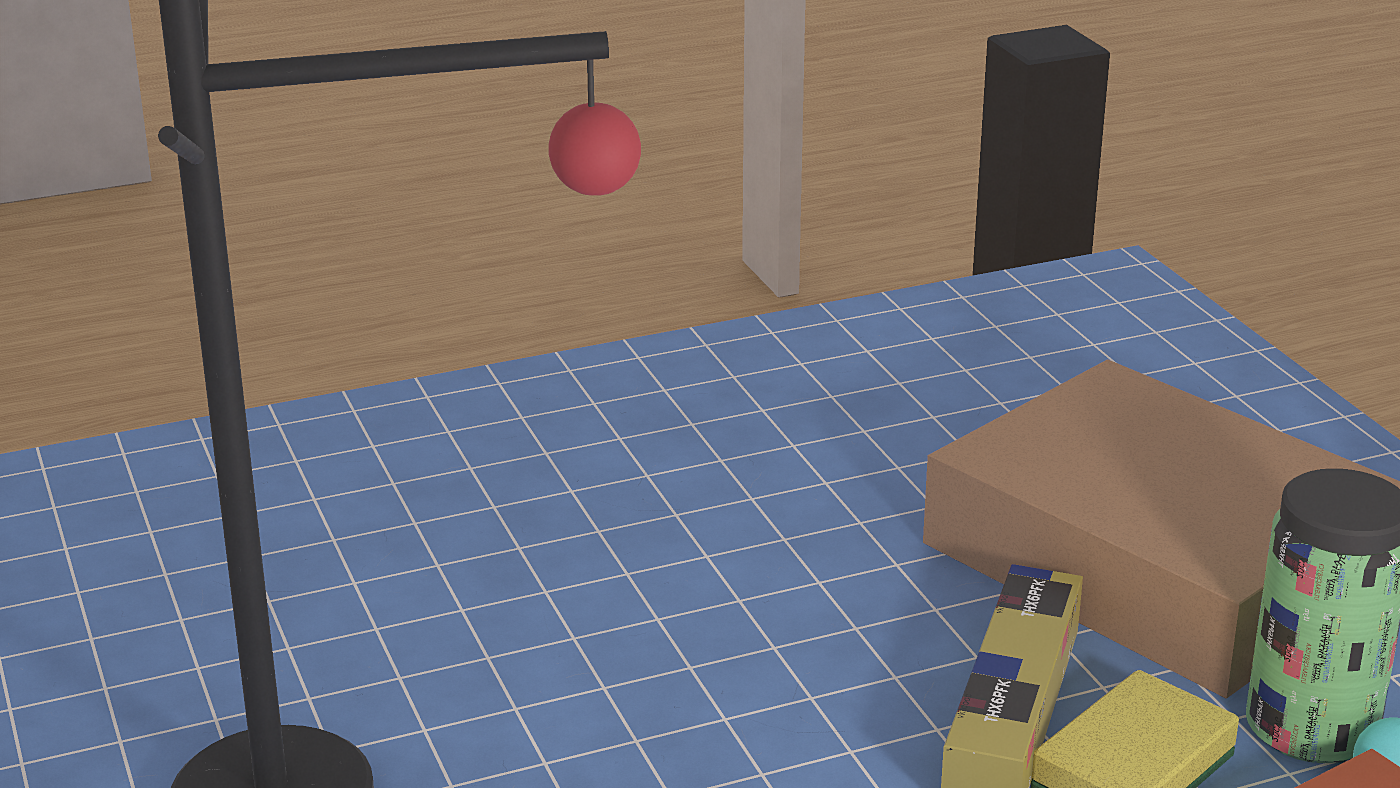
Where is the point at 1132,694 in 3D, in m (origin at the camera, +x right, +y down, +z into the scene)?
(0.236, 0.164, 1.232)

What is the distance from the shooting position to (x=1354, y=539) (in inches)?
45.25

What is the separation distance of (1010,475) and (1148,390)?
0.483 feet

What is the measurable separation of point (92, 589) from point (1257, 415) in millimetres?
784

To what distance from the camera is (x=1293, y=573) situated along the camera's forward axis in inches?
46.21

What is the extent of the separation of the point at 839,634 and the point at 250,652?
36.4 centimetres

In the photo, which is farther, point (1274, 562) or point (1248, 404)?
point (1248, 404)

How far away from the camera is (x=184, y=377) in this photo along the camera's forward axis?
3.295 metres

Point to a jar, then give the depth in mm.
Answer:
(1327, 615), 1171 mm

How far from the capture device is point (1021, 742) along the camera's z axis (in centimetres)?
117.3

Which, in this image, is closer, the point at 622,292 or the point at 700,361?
the point at 700,361

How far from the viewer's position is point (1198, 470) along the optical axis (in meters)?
1.366

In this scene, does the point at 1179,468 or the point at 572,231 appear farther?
the point at 572,231

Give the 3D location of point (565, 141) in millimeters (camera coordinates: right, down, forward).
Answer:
(-61, -115, 1025)

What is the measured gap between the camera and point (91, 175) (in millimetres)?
3870

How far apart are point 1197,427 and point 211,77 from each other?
69.2 cm

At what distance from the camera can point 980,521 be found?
137.0 centimetres

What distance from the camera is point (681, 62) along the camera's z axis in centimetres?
443.1
